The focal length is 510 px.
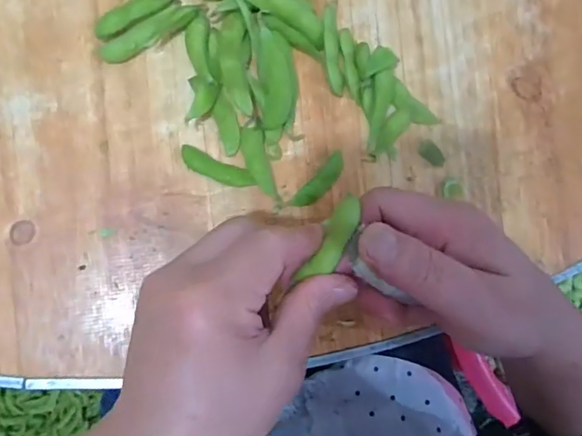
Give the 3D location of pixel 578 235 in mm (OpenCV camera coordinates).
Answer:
(172, 11, 305)

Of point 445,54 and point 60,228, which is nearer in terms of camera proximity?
point 60,228

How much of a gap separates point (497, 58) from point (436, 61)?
38mm

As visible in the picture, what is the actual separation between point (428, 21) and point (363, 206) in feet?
0.477

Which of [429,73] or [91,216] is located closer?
[91,216]

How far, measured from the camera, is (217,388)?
0.177 meters

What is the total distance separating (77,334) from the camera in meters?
0.266

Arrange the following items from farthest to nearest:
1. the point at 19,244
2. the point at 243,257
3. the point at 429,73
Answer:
1. the point at 429,73
2. the point at 19,244
3. the point at 243,257

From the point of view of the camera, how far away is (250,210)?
0.282 meters

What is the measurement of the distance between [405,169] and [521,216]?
0.075 m

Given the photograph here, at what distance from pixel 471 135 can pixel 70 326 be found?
0.247 metres

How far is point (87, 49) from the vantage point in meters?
0.276

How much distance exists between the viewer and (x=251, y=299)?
183 millimetres

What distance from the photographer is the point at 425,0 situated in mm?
302

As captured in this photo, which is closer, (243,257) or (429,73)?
(243,257)

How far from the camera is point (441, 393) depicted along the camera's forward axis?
45.7cm

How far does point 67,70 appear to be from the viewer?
27.5 cm

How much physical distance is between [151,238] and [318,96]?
0.123 meters

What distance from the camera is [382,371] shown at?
46.0cm

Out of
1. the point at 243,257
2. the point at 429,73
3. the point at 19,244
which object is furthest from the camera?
the point at 429,73

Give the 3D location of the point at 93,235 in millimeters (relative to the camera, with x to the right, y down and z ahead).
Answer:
(-105, 10, 271)

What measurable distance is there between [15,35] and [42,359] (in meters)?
0.172

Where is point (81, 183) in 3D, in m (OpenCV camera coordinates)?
(-0.112, -0.018, 0.271)
